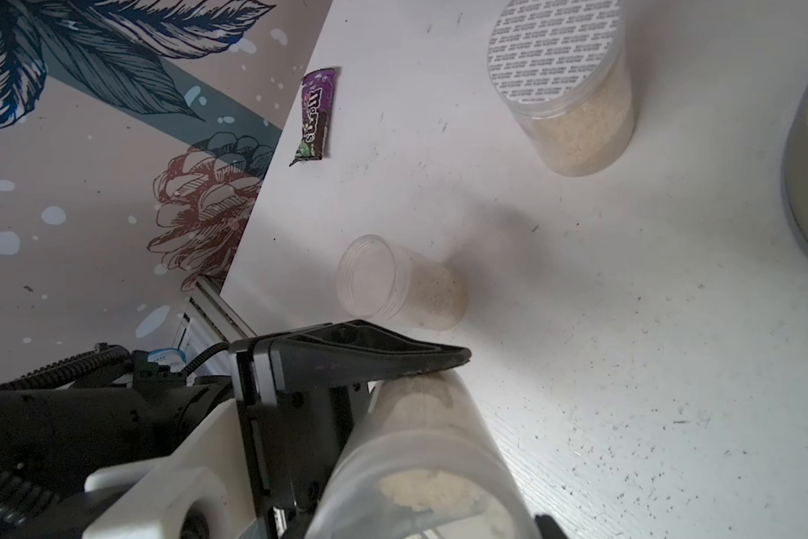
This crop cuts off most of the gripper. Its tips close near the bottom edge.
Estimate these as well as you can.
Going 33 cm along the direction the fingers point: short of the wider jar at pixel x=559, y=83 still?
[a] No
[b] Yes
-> a
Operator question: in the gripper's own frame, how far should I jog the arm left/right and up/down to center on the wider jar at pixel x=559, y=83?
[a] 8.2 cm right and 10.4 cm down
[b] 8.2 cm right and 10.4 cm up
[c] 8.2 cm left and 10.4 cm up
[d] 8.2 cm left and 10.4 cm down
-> b
